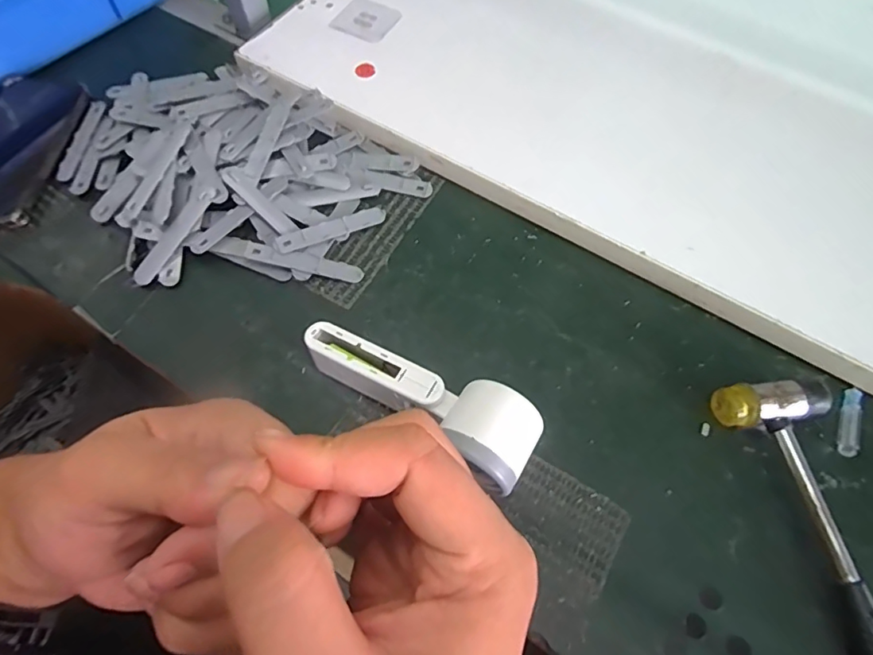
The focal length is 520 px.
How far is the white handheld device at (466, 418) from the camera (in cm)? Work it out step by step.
Edges: (315, 322), (524, 469)
Actual size ≈ 17.1 cm
Size in pixels = √((524 - 315)² + (469 - 322)²) = 256 px
Depth = focal length × actual size / size in pixels = 520 × 17.1 / 256 = 34.7 cm
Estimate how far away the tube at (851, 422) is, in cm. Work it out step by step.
Edges: (851, 388), (847, 457)
Actual size ≈ 5.0 cm
Size in pixels = √((851 - 847)² + (457 - 388)²) = 69 px
Depth = focal length × actual size / size in pixels = 520 × 5.0 / 69 = 37.7 cm
